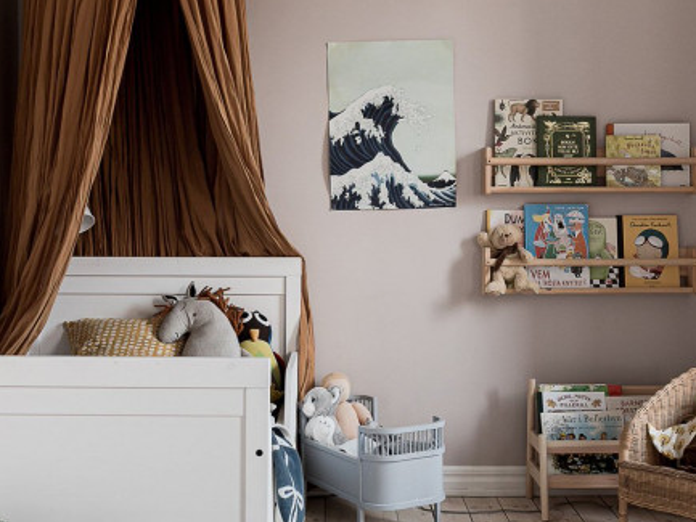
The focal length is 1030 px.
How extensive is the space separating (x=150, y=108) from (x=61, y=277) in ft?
2.53

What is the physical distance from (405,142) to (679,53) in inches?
43.1

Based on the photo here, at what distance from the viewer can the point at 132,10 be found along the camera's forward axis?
323 cm

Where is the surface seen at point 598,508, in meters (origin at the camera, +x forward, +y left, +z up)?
(3.88, -0.92, -0.91)

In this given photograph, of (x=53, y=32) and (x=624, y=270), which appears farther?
(x=624, y=270)

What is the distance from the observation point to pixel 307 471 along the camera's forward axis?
3.64 metres

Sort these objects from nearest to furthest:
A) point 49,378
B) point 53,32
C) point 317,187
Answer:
point 49,378
point 53,32
point 317,187

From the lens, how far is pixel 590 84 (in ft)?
12.9

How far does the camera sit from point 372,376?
393 centimetres

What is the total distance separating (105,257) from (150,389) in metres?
1.27

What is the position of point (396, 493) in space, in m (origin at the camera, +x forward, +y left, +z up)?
(3.42, -0.16, -0.76)

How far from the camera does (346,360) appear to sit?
393 cm

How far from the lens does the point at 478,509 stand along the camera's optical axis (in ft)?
12.5

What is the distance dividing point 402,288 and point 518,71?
3.06ft

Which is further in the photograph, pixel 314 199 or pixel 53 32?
pixel 314 199

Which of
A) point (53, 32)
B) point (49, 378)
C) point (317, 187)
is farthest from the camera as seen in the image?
point (317, 187)

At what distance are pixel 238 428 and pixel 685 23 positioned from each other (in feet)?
8.20

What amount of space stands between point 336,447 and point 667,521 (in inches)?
48.2

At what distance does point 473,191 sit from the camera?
3912mm

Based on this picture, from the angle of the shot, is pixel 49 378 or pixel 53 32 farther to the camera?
pixel 53 32

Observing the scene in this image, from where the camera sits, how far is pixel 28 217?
3.30m

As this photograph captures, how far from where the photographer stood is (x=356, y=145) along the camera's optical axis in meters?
3.87

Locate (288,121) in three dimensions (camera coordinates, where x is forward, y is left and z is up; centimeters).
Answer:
(387, 23, 53)
